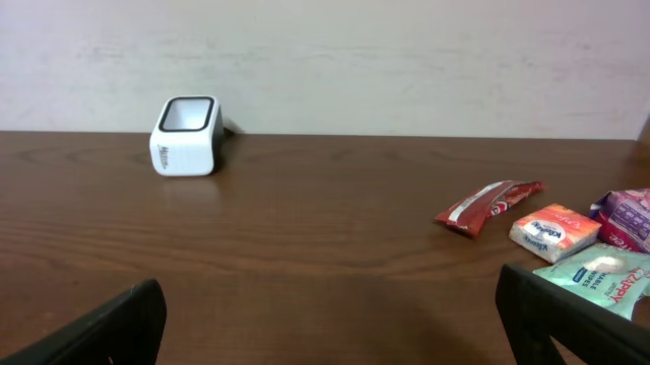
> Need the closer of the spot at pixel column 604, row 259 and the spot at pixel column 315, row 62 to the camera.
The spot at pixel column 604, row 259
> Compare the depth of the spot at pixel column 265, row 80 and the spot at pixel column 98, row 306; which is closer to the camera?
The spot at pixel column 98, row 306
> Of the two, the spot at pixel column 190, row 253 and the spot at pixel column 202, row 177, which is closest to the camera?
The spot at pixel column 190, row 253
